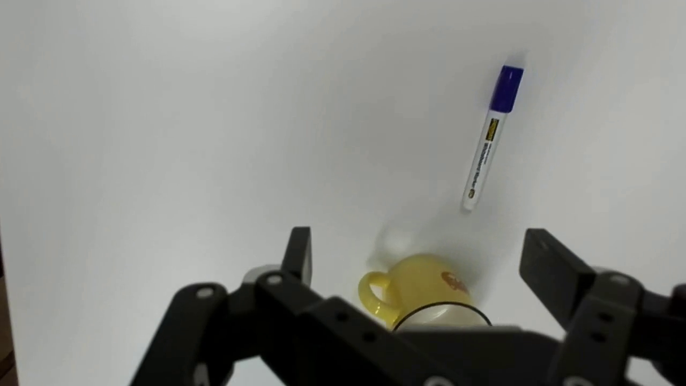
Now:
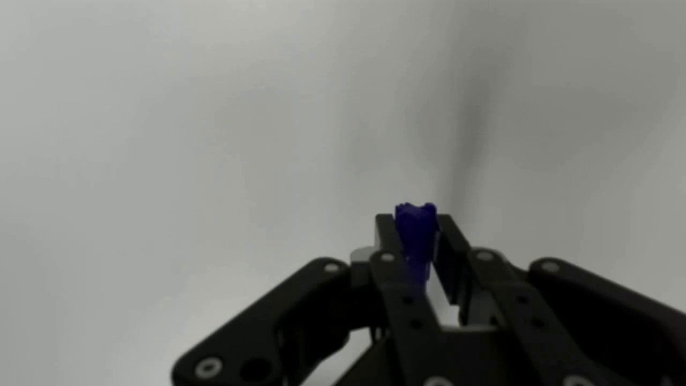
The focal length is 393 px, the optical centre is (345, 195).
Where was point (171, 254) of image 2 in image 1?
[380, 135]
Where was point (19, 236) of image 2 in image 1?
[263, 107]
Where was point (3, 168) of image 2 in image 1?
[272, 48]
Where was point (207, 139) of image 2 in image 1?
[438, 45]
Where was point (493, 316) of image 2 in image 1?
on the gripper
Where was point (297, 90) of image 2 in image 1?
[513, 17]
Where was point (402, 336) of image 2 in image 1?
on the gripper
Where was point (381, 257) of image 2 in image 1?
on the gripper
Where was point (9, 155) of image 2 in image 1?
[282, 38]
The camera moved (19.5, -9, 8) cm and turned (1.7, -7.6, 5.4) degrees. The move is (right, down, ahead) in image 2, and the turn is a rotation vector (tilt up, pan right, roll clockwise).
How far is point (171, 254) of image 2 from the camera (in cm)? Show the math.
Same point in image 1: (380, 135)
Lens distortion: small
Without the rotation = (380, 135) rotated by (-1.7, 7.6, -5.4) degrees = (428, 140)
Shift in x = 428 − 171 = 257 px
Pixels from centre = 428 − 345 = 83 px
Depth = (focal length × move right − pixels from centre × move ahead) / shift = (393 × 19.5 − 83 × 8) / 257 = (7663.5 − 664) / 257 = 6999.5 / 257 = 27.2 cm
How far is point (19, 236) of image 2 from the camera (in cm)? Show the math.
Same point in image 1: (263, 107)
Lens distortion: small
Without the rotation = (263, 107) rotated by (-1.7, 7.6, -5.4) degrees = (309, 126)
Shift in x = 309 − 19 = 290 px
Pixels from centre = 309 − 345 = -36 px
Depth = (focal length × move right − pixels from centre × move ahead) / shift = (393 × 19.5 − (-36) × 8) / 290 = (7663.5 − (-288)) / 290 = 7951.5 / 290 = 27.4 cm
